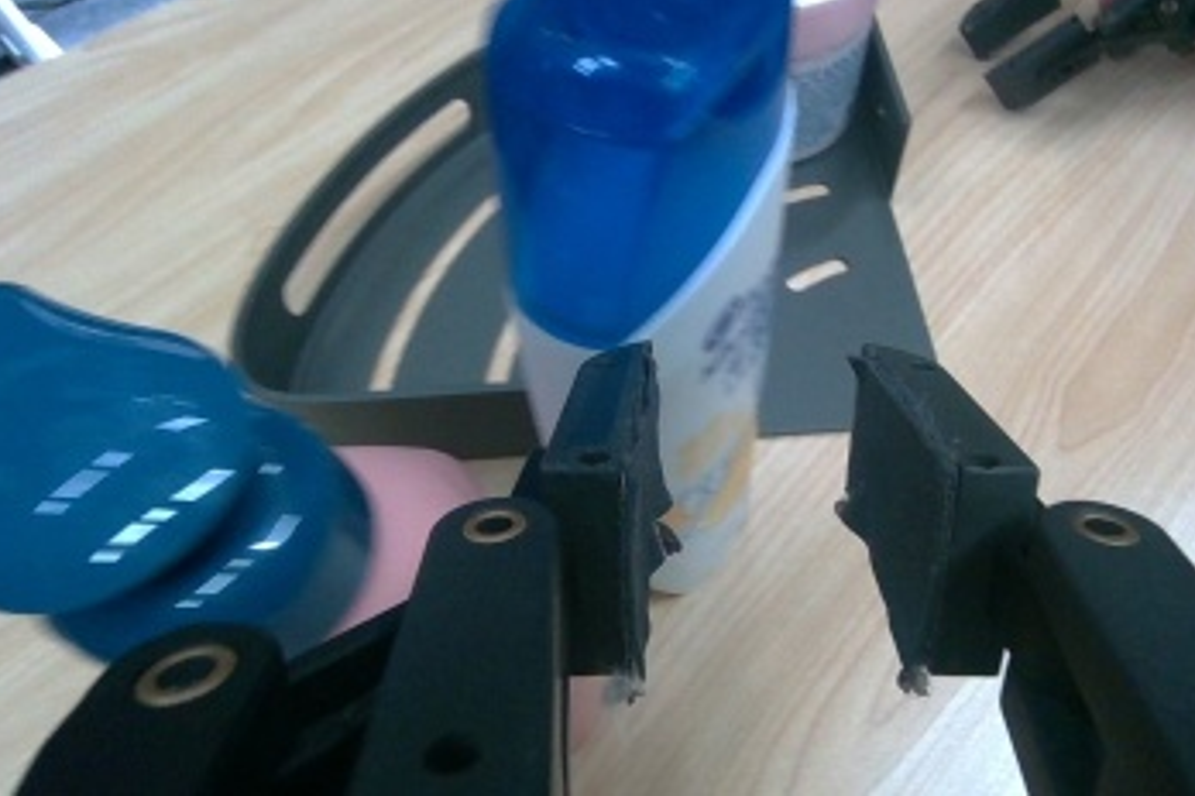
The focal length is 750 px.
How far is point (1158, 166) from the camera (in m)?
0.308
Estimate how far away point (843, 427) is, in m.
0.244
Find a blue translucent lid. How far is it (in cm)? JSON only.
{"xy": [108, 447], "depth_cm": 8.8}
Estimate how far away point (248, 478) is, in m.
0.099
